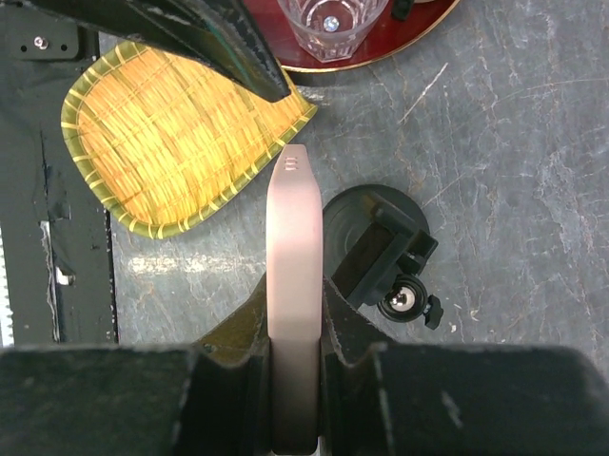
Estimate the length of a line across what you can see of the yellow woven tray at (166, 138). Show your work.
Physical size: about 16.6 cm
Edges: (107, 54), (242, 188)
Size in pixels = sqrt((242 - 107)^2 + (188 - 54)^2) = 190 px
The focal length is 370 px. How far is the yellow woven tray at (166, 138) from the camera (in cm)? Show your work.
Depth = focal length * physical size / size in pixels = 370 * 16.6 / 190 = 32.3 cm
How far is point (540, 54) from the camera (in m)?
0.34
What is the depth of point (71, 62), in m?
0.36
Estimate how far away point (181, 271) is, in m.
0.38
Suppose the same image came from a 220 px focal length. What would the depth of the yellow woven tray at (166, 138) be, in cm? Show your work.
Depth = focal length * physical size / size in pixels = 220 * 16.6 / 190 = 19.2 cm
